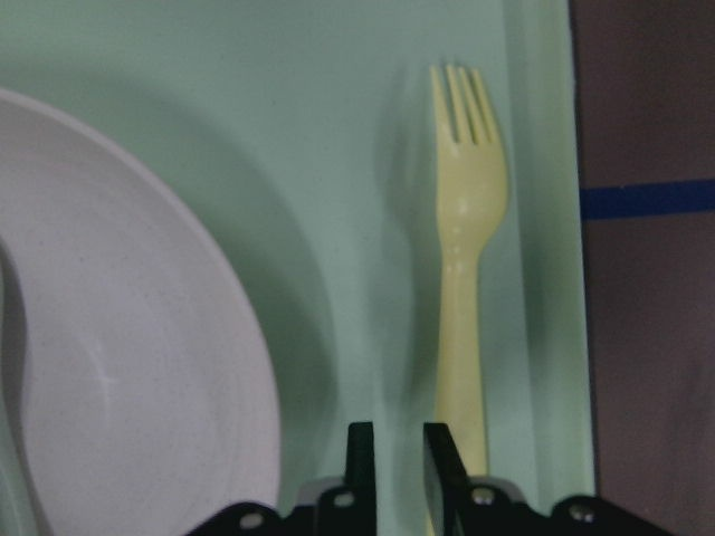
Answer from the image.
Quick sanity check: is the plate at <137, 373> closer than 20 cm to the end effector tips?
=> Yes
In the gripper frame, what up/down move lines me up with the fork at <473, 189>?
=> Up: 8.2 cm
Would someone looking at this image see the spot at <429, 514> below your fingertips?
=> Yes
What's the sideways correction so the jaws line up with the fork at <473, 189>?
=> Right: 2.2 cm
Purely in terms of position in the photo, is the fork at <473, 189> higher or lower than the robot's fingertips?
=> Higher
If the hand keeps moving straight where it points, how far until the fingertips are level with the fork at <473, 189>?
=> Approximately 0.6 cm
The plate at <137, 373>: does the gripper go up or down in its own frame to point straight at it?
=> Up
